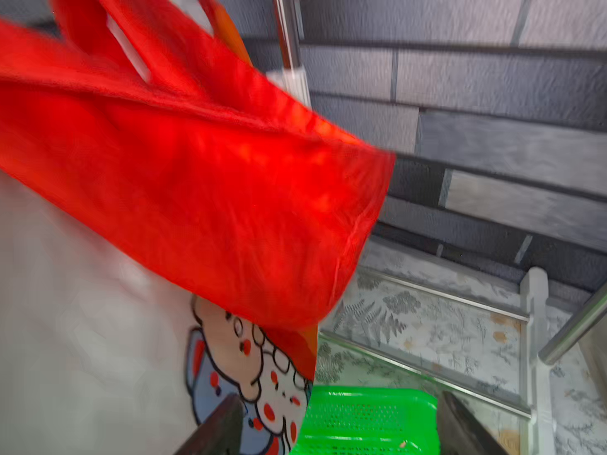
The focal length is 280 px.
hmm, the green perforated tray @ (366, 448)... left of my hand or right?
right
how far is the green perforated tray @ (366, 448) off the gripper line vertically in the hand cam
down by 342 millimeters
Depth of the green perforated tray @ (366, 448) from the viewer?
412 millimeters
